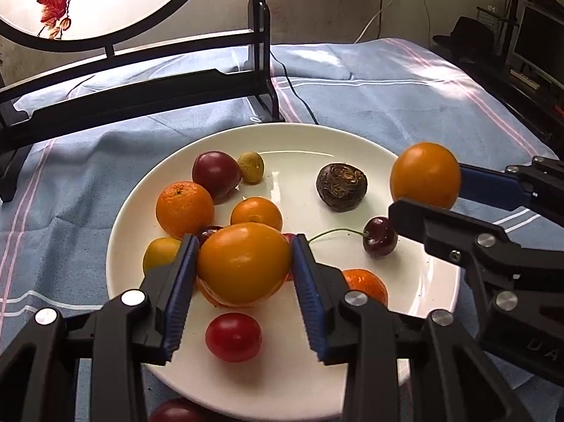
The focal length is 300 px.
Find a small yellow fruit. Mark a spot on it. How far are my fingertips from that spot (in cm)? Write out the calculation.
Where the fingertips would meet: at (242, 246), depth ≈ 13.1 cm
Small yellow fruit: at (251, 162), depth ≈ 25.9 cm
Forward = object depth - fingertip depth = 25.9 - 13.1 = 12.8 cm
Right of the fingertips ≈ 0.8 cm
Down from the fingertips ≈ -4.1 cm
Distance = sqrt(forward^2 + right^2 + down^2) = sqrt(12.8^2 + 0.8^2 + (-4.1)^2) = 13.5 cm
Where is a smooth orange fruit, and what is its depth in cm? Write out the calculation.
Pixel: (256, 208)
Opposite edges: (233, 209), (281, 215)
Size in pixels = sqrt((281 - 233)^2 + (215 - 209)^2) = 48 px
True size ≈ 3.4 cm
Depth = focal length * true size / size in pixels = 300 * 3.4 / 48 = 21.2 cm
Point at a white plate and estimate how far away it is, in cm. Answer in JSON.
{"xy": [283, 386], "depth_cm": 13.7}
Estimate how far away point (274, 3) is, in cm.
91.2
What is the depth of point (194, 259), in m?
0.110
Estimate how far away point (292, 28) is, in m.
0.977
